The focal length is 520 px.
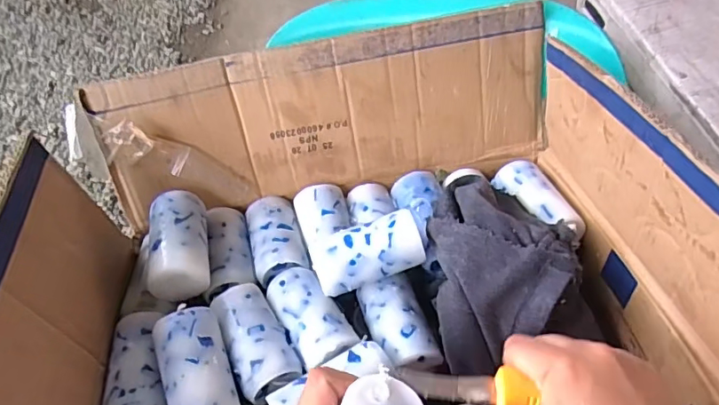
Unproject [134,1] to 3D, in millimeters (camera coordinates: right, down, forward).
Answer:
(-944, -843, 2183)

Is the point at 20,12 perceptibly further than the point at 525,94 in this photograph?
Yes

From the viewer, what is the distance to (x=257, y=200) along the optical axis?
53.6 centimetres

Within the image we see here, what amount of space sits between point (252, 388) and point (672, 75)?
442 mm

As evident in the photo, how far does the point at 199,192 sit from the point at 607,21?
453mm

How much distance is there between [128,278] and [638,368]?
42.0 cm

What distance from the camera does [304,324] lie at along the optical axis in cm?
43.0

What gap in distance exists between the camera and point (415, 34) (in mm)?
476

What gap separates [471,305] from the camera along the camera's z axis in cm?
40.7

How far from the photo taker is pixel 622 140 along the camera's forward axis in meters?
0.388

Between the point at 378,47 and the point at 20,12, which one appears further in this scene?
the point at 20,12

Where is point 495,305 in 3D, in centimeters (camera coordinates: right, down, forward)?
(10.7, 8.1, 41.0)

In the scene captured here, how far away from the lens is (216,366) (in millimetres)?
400

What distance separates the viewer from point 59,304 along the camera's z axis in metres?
0.383

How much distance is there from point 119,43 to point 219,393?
1.926 m

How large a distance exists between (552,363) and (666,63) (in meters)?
0.317

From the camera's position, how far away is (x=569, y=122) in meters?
0.455

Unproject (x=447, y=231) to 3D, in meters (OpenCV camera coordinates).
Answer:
(0.074, 0.024, 0.433)

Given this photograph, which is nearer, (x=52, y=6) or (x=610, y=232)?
(x=610, y=232)

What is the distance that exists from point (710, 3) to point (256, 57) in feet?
1.445

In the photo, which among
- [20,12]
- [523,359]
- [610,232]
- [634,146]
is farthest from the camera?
[20,12]

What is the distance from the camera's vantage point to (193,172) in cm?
50.2

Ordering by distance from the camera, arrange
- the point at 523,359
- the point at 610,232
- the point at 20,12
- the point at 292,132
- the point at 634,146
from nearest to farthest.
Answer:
1. the point at 523,359
2. the point at 634,146
3. the point at 610,232
4. the point at 292,132
5. the point at 20,12
